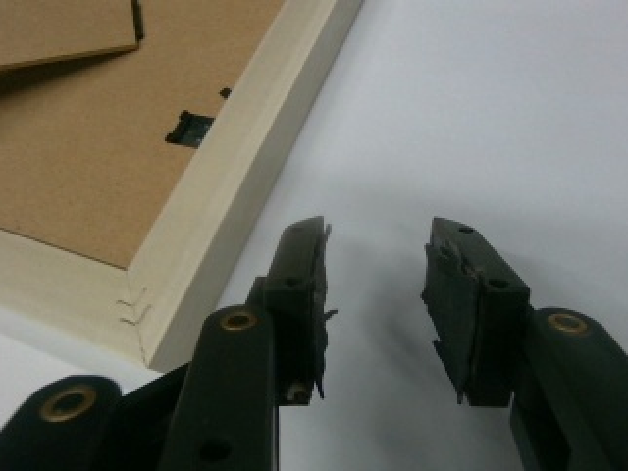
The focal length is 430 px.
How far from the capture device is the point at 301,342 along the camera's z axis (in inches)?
2.95

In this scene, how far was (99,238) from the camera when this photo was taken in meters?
0.146

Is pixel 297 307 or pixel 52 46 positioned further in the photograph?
pixel 52 46

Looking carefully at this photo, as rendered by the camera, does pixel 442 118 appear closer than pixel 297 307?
No

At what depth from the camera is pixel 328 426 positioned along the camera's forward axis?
4.54 inches

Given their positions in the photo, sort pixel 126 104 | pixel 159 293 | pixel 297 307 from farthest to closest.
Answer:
1. pixel 126 104
2. pixel 159 293
3. pixel 297 307

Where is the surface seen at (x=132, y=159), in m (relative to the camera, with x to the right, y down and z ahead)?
(-0.066, -0.028, 0.160)

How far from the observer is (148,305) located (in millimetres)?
123

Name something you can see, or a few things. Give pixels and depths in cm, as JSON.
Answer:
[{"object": "small black turn clip", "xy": [189, 126], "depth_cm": 16.0}]

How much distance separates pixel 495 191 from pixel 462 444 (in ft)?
0.252

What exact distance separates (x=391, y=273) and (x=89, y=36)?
166 mm

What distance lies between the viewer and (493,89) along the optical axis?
0.155 meters

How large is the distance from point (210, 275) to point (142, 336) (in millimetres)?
26

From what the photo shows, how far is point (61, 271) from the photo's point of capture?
5.39 inches

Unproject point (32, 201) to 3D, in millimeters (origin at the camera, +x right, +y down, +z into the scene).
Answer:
(-104, -13, 162)

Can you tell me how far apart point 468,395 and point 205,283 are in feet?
0.270

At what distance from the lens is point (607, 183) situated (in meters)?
0.128

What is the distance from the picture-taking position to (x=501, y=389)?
0.252ft
